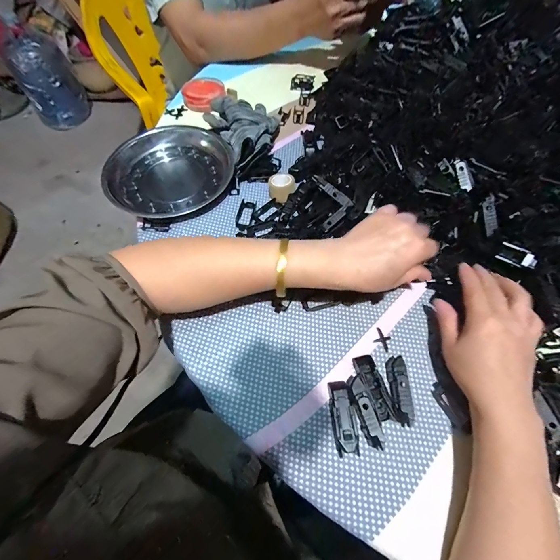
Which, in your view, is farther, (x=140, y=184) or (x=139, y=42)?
(x=139, y=42)

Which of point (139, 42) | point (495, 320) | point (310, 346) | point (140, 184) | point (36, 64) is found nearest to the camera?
point (495, 320)

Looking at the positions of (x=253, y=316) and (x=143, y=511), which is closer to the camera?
(x=143, y=511)

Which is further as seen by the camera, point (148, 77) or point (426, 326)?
point (148, 77)

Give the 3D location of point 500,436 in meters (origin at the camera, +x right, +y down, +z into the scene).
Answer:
(0.180, 0.127, 0.240)

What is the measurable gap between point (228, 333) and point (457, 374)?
23.7 centimetres

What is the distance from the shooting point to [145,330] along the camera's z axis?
25.4 cm

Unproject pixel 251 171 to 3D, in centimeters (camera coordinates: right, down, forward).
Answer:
(-4.3, -16.2, 44.2)

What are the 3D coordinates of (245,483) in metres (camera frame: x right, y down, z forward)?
(-0.056, 0.331, 0.479)

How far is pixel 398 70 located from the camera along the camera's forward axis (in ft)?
1.740

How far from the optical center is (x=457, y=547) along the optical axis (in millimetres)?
237

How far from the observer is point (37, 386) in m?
0.181

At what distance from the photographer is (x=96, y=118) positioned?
2.010 m

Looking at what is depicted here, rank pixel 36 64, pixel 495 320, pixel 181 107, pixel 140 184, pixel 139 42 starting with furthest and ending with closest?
pixel 36 64 > pixel 139 42 > pixel 181 107 > pixel 140 184 > pixel 495 320

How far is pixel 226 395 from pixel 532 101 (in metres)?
0.584

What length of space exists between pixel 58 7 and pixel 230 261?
2.699 metres

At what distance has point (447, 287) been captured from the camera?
0.363m

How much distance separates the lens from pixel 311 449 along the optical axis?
28.3 centimetres

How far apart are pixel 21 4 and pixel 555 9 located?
9.085 ft

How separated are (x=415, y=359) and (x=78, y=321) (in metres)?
0.322

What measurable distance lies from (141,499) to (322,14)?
0.714 meters

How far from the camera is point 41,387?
0.599 feet

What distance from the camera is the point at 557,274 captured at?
0.327 meters
